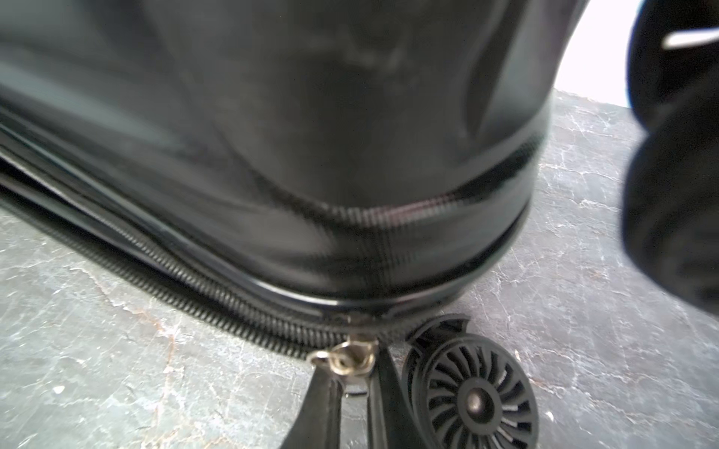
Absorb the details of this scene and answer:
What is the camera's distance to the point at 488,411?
10.6 centimetres

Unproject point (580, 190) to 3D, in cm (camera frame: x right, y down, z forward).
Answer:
(21.4, -2.5, 23.8)

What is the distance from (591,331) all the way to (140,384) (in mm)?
285

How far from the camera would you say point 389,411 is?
0.058 m

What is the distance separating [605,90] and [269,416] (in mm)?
512

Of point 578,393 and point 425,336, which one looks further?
point 578,393

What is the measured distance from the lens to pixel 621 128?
0.962 feet

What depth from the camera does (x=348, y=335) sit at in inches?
3.68

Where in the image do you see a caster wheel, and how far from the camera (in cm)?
(473, 396), 10.9 cm

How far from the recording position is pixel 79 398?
142 mm

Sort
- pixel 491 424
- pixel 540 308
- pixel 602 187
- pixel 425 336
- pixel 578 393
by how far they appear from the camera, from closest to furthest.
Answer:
pixel 491 424, pixel 425 336, pixel 578 393, pixel 540 308, pixel 602 187

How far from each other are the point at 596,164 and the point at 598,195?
0.141 feet

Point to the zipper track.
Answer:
(186,283)

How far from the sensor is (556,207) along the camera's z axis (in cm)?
22.7

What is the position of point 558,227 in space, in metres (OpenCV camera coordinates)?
(0.174, 0.007, 0.214)

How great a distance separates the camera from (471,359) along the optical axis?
114 millimetres

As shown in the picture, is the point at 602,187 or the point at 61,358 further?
the point at 602,187

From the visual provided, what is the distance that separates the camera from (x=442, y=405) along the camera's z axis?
10.6 centimetres

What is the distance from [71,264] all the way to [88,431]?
111 millimetres
